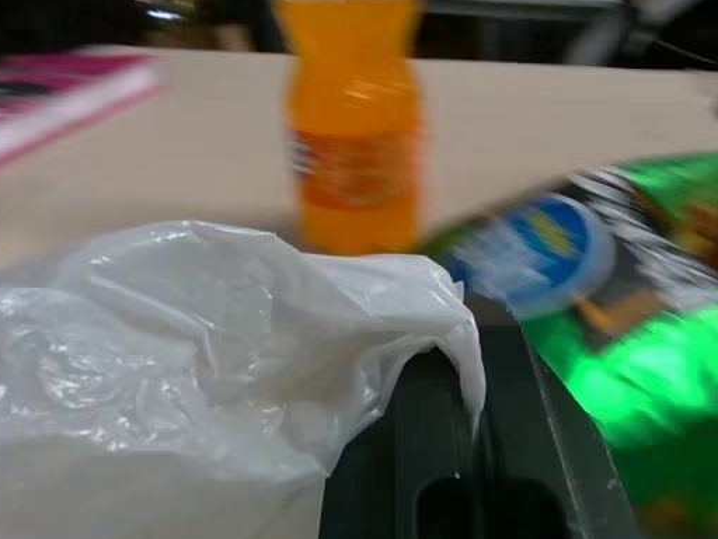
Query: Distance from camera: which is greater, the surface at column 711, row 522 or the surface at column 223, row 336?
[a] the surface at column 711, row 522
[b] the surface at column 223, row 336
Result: a
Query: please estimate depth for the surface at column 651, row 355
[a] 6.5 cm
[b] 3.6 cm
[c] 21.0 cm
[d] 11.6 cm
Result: d
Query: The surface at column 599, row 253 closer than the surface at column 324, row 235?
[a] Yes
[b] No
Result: a
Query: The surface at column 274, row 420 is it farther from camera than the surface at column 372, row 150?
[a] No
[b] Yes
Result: a
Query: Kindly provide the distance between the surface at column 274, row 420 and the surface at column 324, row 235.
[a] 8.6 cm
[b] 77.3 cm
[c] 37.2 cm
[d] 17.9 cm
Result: d
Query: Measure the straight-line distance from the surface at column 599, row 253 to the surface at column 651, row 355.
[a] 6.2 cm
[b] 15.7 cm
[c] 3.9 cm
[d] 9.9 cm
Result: c
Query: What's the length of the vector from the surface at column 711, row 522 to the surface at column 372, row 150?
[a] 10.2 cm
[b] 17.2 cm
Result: b
